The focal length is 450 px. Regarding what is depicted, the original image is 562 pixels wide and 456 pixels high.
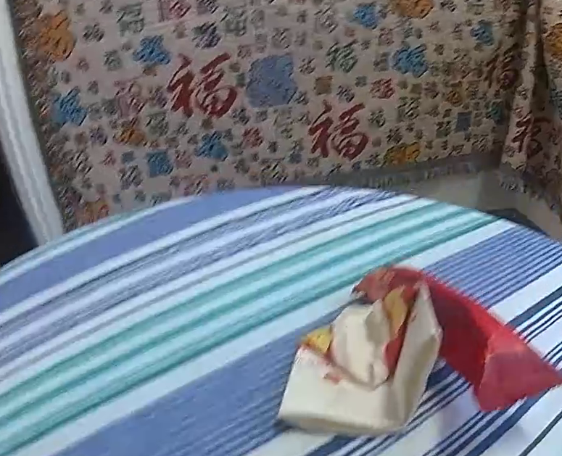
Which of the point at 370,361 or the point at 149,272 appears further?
the point at 149,272

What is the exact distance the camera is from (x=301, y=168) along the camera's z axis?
2.799 ft

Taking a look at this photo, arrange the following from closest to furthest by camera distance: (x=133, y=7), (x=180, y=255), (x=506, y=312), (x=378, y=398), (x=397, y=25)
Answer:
(x=378, y=398) < (x=506, y=312) < (x=180, y=255) < (x=133, y=7) < (x=397, y=25)

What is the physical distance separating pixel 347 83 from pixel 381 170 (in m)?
0.203

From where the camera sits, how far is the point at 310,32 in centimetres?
72.5

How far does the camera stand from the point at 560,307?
0.217 meters

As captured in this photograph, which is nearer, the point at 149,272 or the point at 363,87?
the point at 149,272

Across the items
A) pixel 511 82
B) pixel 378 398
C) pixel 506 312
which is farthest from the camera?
pixel 511 82

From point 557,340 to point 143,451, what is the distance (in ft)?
0.699

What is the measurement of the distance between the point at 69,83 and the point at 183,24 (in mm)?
206

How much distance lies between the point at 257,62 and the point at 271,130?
13.3 cm

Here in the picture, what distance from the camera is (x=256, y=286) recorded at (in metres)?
0.258

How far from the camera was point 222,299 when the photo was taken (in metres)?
0.251

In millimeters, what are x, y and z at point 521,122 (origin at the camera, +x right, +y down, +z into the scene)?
(482, -250, 814)

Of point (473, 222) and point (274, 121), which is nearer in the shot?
point (473, 222)

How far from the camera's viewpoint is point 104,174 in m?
0.759

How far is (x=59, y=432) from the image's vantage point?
177 mm

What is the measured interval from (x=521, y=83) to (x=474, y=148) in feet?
0.624

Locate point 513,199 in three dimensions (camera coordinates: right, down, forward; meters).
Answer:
(0.576, -0.098, 1.013)

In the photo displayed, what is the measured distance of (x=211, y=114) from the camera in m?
0.760

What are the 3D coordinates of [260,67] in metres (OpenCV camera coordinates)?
(-0.043, -0.283, 0.739)

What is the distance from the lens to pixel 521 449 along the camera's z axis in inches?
5.58

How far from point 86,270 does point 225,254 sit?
106 mm
